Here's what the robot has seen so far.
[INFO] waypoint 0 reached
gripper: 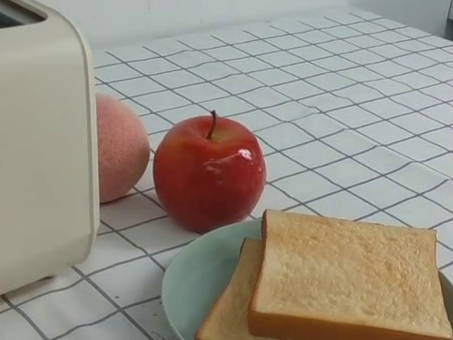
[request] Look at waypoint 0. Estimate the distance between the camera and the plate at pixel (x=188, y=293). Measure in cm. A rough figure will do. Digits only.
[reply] 51
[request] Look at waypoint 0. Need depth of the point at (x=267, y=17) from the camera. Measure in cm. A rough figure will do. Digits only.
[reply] 111
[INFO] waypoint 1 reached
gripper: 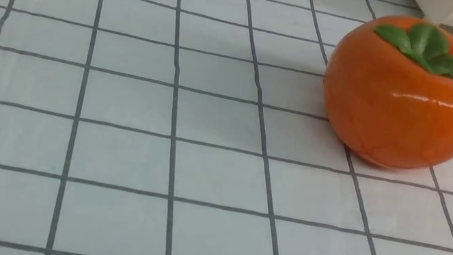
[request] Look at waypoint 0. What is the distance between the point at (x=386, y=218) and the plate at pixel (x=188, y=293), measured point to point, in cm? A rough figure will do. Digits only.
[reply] 20
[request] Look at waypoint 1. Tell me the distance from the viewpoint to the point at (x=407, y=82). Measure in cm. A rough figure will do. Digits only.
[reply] 29
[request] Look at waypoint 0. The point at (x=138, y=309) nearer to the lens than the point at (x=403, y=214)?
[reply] Yes
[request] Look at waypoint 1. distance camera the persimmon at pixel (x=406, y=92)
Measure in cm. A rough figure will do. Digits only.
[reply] 29
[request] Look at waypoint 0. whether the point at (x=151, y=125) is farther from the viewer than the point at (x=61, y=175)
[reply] Yes
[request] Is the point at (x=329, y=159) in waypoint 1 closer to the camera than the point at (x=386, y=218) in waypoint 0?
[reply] Yes
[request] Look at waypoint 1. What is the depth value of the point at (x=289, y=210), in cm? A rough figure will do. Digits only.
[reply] 28
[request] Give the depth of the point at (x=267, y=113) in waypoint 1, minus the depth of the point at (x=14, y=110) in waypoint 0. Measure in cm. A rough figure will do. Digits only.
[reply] -11
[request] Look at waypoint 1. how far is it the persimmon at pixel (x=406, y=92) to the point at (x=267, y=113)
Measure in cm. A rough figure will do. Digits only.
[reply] 7
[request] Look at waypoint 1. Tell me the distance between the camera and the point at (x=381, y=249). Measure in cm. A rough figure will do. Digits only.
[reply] 28
